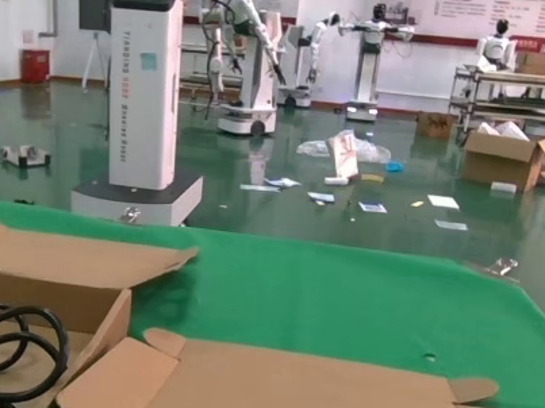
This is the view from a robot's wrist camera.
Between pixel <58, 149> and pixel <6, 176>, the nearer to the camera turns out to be pixel <6, 176>.
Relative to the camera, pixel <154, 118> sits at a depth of 256 cm.
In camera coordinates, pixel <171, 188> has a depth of 270 cm.
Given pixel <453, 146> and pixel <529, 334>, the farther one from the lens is pixel <453, 146>.
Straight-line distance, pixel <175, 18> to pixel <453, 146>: 433 cm.
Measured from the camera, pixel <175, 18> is 252 cm away.
